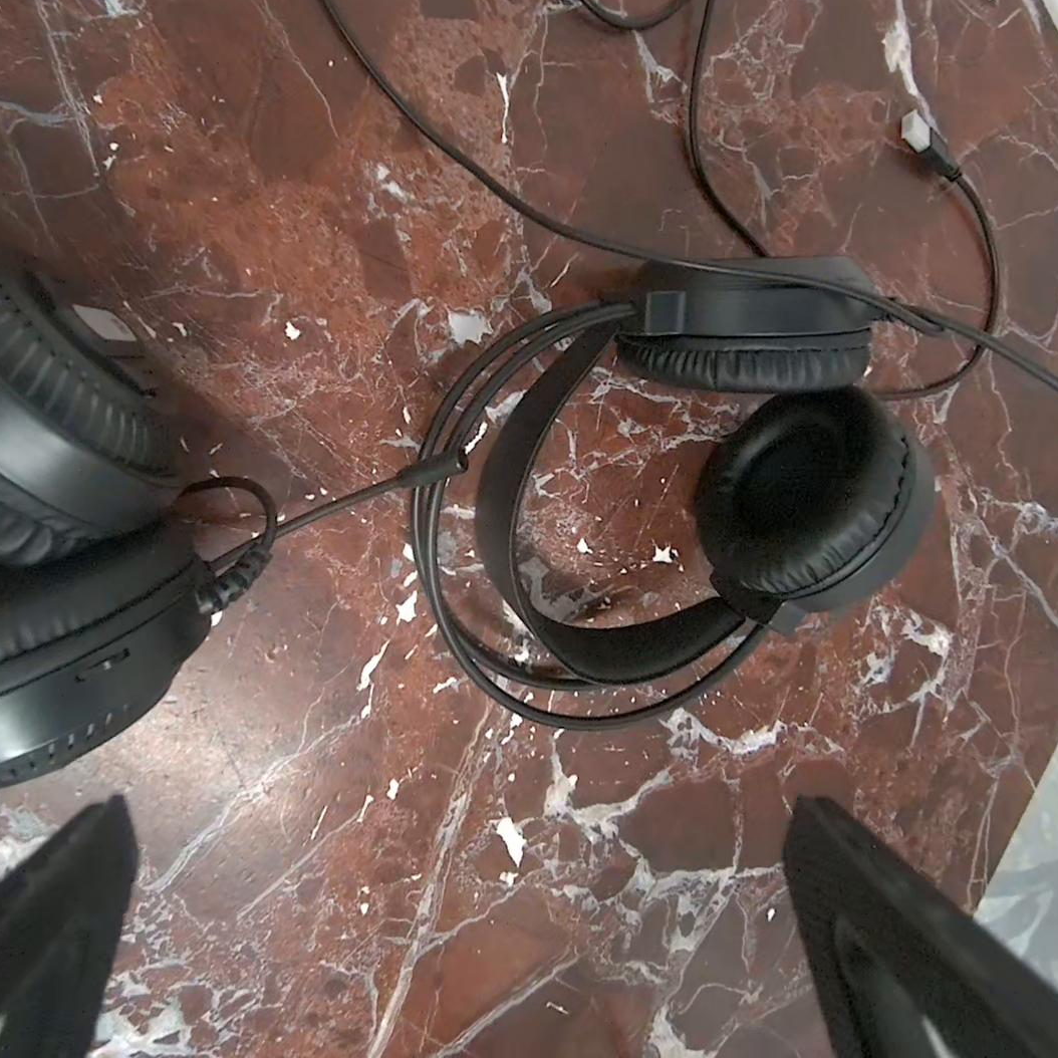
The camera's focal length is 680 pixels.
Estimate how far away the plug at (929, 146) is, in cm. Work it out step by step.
Actual span ≈ 5.0 cm
Edge pixels: (903, 116), (957, 179)
Span in the image = √((957 - 903)² + (179 - 116)²) = 83 px
Depth = focal length × actual span / span in the image = 680 × 5.0 / 83 = 41.0 cm
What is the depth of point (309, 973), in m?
0.317
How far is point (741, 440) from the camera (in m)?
0.347
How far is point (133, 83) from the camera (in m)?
0.249
